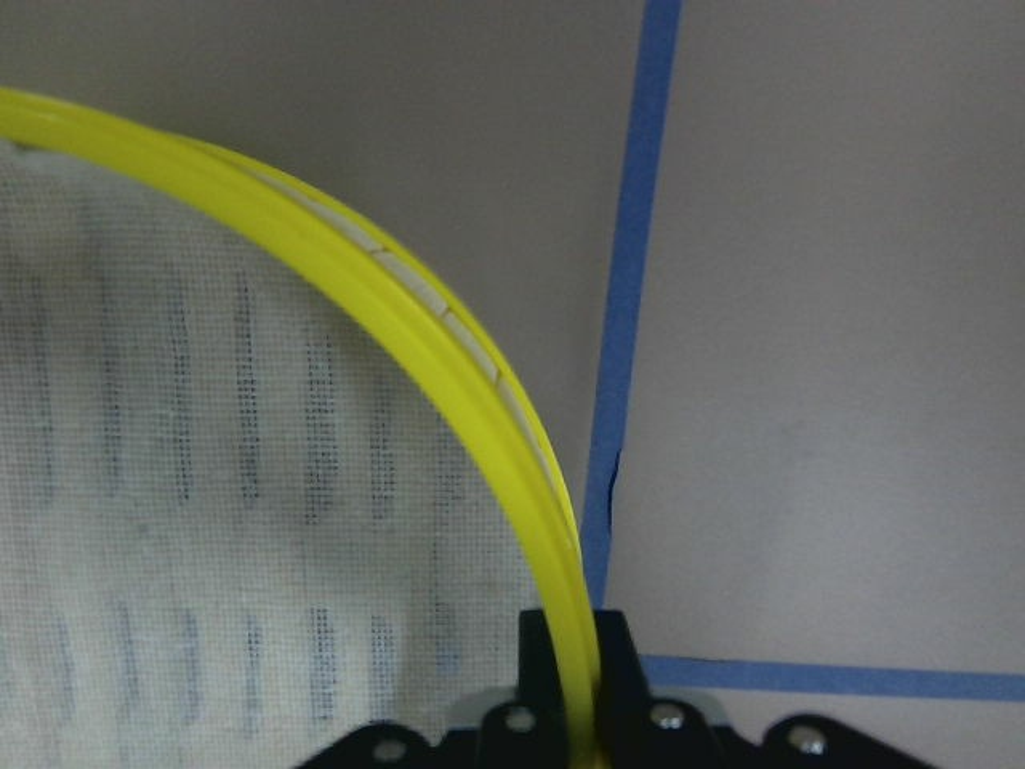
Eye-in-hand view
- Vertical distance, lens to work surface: 8.2 inches
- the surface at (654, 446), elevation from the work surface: 0.0 inches
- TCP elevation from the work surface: 2.4 inches
